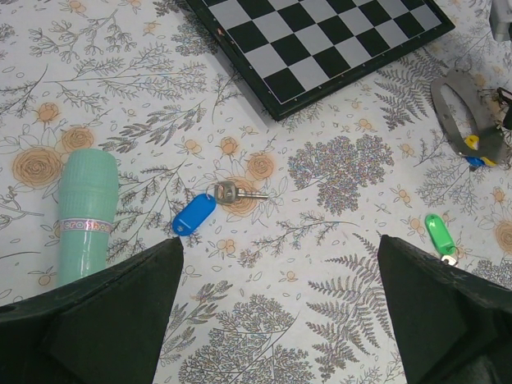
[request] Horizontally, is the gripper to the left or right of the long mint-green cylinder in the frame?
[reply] Right.
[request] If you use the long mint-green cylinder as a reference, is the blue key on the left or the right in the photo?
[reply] Right.
